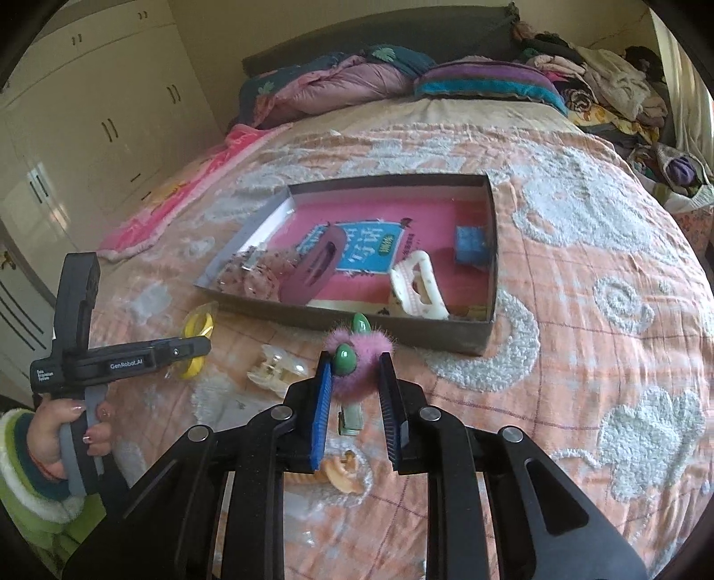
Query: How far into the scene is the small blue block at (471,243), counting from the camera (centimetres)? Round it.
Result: 22 centimetres from the camera.
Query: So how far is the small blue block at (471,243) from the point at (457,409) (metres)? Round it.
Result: They're about 0.14 metres apart.
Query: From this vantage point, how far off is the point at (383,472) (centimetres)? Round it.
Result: It's about 15 centimetres away.
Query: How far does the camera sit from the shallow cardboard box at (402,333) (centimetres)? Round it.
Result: It's about 19 centimetres away.
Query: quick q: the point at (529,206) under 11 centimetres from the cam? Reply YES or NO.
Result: NO
